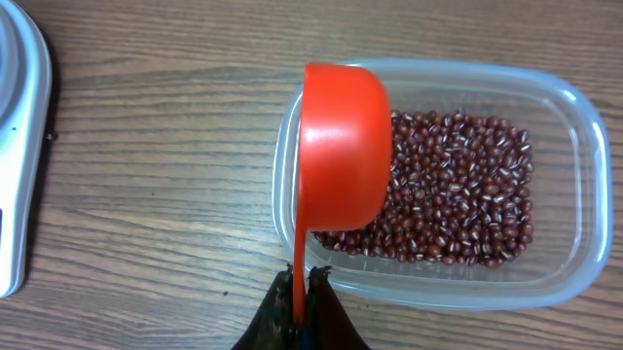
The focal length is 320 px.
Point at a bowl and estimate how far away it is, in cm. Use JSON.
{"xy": [527, 96], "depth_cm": 16.2}
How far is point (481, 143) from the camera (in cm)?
19.3
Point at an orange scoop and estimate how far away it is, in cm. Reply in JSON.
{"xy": [345, 144], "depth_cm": 9.3}
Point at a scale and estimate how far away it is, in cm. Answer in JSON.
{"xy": [24, 54], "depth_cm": 21.7}
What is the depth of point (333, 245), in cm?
18.4
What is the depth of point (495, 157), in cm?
19.0
